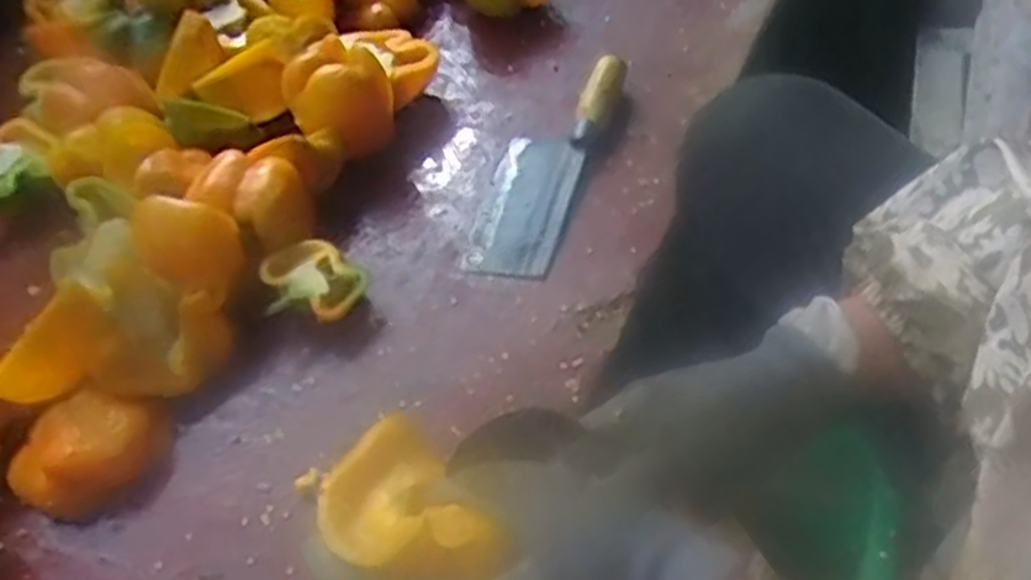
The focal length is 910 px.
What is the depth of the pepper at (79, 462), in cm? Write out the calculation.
Edge pixels: (28, 505), (152, 402)
True size ≈ 9.7 cm
Size in pixels = √((152 − 28)² + (505 − 402)²) = 161 px
Distance from the camera = focal length × true size / size in pixels = 910 × 9.7 / 161 = 54.8 cm
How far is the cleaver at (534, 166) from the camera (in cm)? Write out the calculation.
Edge pixels: (602, 55), (508, 277)
True size ≈ 18.3 cm
Size in pixels = √((602 − 508)² + (277 − 55)²) = 241 px
Distance from the camera = focal length × true size / size in pixels = 910 × 18.3 / 241 = 69.1 cm
